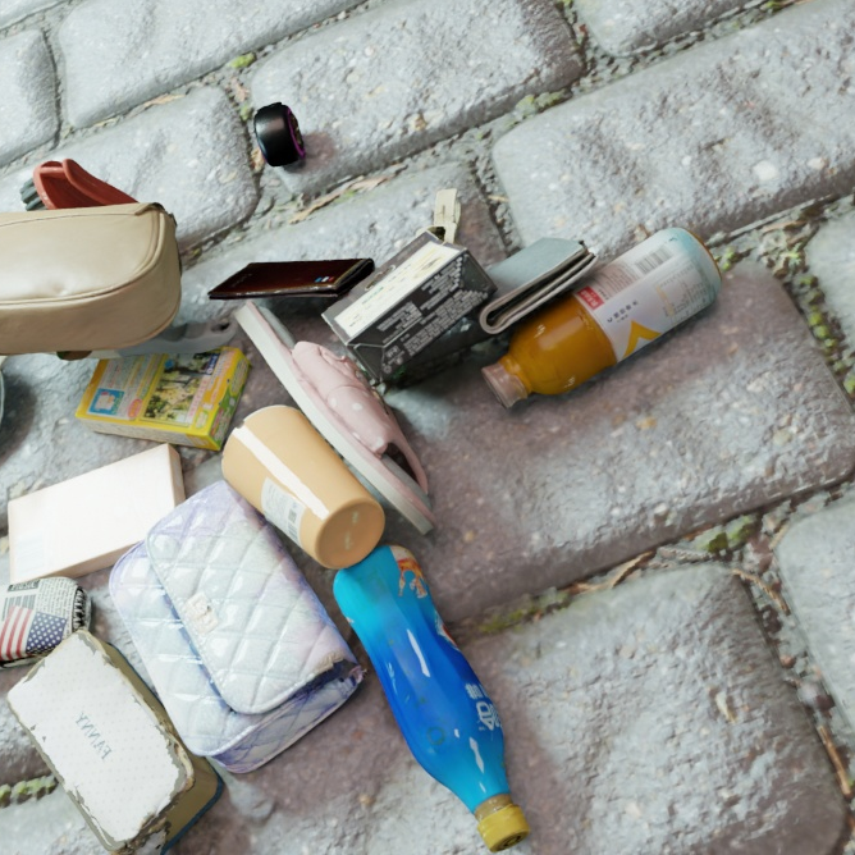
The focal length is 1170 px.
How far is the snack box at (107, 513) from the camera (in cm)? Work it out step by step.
Endpoints: (8, 552), (184, 487)
Real span ~ 15.8 cm
Apparent span = sqrt((184 - 8)**2 + (552 - 487)**2) = 188 px
Depth = focal length * real span / apparent span = 1170 * 15.8 / 188 = 98.3 cm
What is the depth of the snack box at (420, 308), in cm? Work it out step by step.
Endpoints: (354, 361), (478, 262)
Real span ~ 12.3 cm
Apparent span = sqrt((478 - 354)**2 + (361 - 262)**2) = 159 px
Depth = focal length * real span / apparent span = 1170 * 12.3 / 159 = 90.5 cm
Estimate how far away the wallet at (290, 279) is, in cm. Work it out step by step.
Endpoints: (221, 282), (367, 276)
Real span ~ 12.6 cm
Apparent span = sqrt((367 - 221)**2 + (282 - 276)**2) = 146 px
Depth = focal length * real span / apparent span = 1170 * 12.6 / 146 = 101.0 cm
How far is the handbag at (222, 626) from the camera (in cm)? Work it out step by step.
Endpoints: (159, 520), (298, 741)
Real span ~ 19.4 cm
Apparent span = sqrt((298 - 159)**2 + (741 - 520)**2) = 261 px
Depth = focal length * real span / apparent span = 1170 * 19.4 / 261 = 87.0 cm
